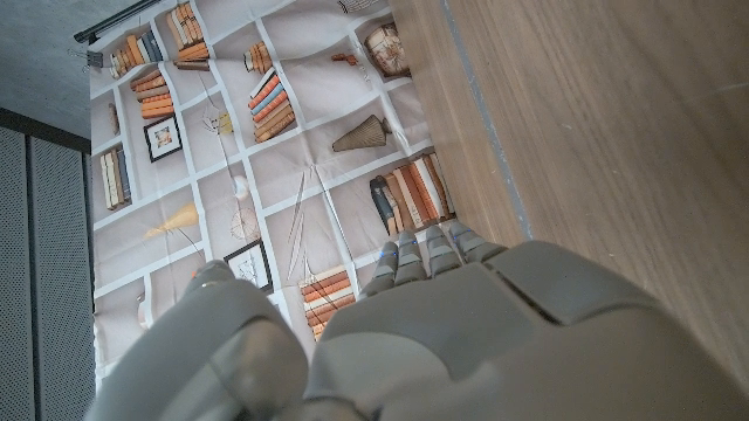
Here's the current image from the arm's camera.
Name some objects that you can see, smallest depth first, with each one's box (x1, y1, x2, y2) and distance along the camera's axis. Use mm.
1. bookshelf print backdrop: [90, 0, 433, 381]; 661 mm
2. black backdrop rod: [74, 0, 160, 44]; 801 mm

